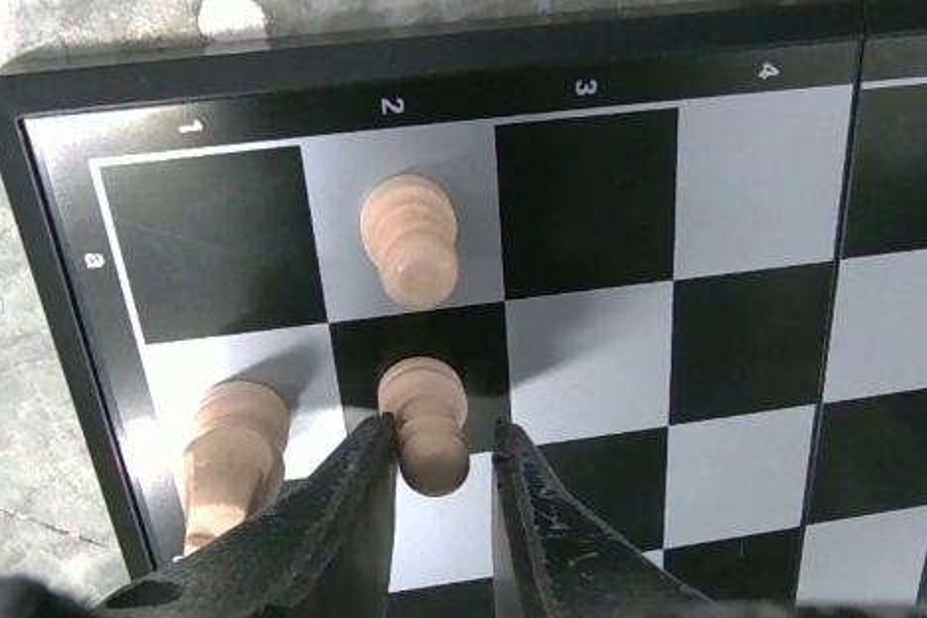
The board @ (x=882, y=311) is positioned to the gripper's right.
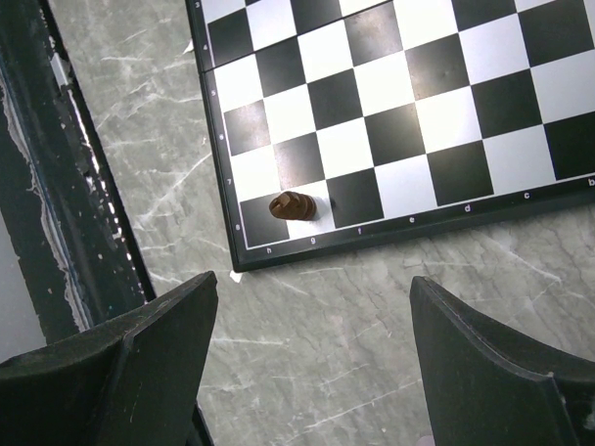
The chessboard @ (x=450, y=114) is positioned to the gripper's right.
